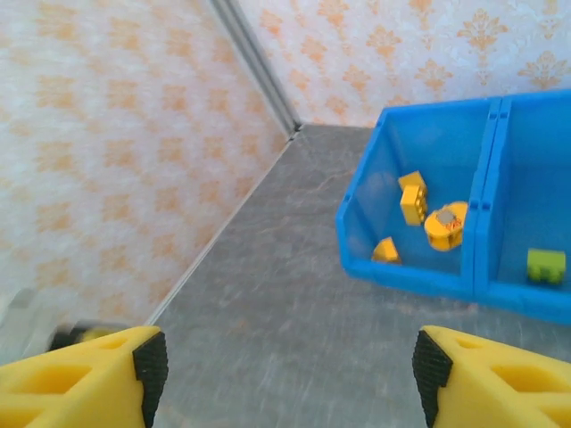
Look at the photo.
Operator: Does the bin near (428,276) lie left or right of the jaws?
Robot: right
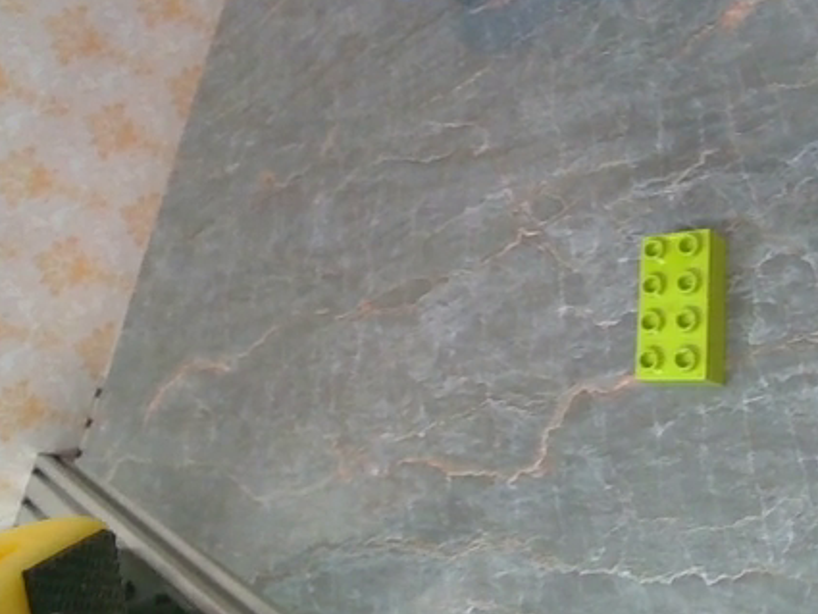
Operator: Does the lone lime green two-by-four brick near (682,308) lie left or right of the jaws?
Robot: right
